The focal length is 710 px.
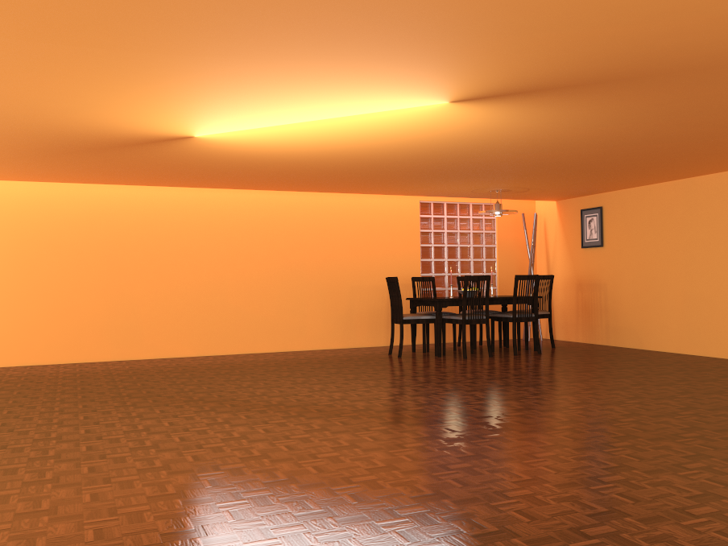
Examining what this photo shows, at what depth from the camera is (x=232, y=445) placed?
3.36m

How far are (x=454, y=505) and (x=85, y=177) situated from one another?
16.7 ft

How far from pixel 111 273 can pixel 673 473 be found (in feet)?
19.3

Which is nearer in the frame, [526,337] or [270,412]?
[270,412]

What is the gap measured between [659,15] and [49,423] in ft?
11.9

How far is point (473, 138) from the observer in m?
4.82

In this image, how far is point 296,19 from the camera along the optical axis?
2.60 metres

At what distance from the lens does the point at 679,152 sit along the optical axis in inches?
214

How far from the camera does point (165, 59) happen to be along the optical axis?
9.98 feet

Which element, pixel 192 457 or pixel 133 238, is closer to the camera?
pixel 192 457

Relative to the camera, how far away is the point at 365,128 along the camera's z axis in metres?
4.46

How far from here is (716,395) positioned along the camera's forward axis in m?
4.51

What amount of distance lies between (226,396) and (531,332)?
5.26m

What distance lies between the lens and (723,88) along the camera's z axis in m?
3.58

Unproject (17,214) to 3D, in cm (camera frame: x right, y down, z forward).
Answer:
(-332, -56, 691)

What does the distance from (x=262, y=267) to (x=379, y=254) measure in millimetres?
1393

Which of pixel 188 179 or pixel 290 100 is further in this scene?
pixel 188 179

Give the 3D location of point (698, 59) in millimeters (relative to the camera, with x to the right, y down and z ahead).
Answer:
(1474, -942, 3102)

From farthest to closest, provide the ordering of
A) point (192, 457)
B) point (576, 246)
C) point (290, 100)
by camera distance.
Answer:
point (576, 246) → point (290, 100) → point (192, 457)

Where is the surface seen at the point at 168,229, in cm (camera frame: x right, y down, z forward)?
(-202, -45, 743)

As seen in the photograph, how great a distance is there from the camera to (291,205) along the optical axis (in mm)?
7933

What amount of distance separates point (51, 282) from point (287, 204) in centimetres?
251

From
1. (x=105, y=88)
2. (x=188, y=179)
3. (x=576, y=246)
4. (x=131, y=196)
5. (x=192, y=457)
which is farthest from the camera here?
(x=576, y=246)
